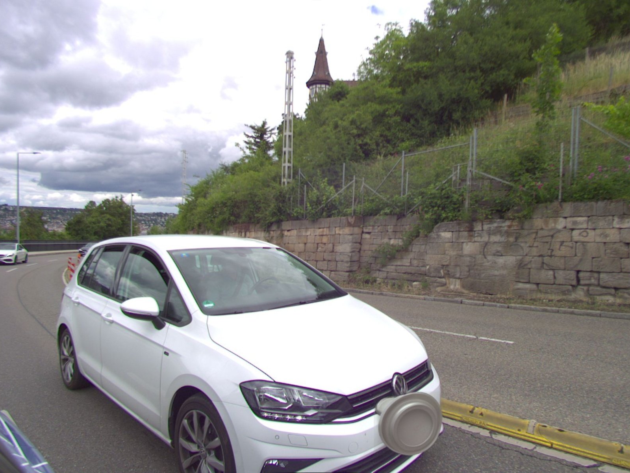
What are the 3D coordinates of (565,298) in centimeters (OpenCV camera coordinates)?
(545, 132, 851)

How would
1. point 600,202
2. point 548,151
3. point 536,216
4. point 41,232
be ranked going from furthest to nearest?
point 41,232, point 548,151, point 536,216, point 600,202

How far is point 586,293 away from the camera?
830 cm

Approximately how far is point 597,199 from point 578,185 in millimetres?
547

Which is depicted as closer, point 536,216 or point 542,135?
point 536,216

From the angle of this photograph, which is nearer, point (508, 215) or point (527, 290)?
point (527, 290)

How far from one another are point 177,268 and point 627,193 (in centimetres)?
894

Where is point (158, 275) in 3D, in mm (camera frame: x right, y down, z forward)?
(-1865, 449, 4689)

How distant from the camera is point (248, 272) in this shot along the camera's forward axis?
4.28 m

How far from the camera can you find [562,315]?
799cm

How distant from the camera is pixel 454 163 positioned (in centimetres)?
1292

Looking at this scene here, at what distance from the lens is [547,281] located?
28.6 ft

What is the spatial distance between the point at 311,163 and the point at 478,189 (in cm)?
978

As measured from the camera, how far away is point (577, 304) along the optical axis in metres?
8.22

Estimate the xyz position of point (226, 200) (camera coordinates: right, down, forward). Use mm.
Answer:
(-4472, -1808, 19992)

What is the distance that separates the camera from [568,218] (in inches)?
339

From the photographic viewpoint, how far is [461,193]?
412 inches

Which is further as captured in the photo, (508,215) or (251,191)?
(251,191)

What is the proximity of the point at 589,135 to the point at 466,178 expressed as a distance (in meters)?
3.71

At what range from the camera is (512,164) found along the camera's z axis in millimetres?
11206

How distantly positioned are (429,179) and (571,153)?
12.9 ft

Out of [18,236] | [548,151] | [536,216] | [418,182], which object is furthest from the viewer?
[18,236]

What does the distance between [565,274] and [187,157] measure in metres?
31.5
